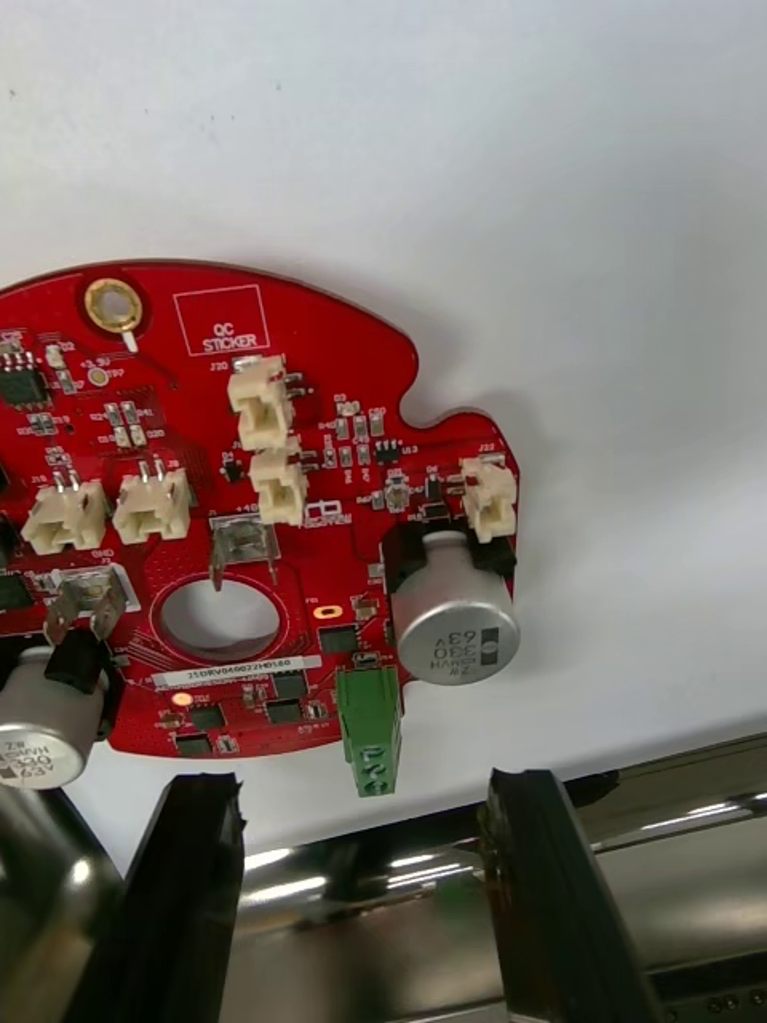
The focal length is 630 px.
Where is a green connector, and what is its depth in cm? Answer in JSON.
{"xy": [368, 712], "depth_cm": 10.3}
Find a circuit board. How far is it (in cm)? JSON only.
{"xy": [144, 378], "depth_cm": 7.5}
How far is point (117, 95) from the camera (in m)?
0.073
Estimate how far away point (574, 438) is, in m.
0.096
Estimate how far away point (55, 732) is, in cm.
8.8
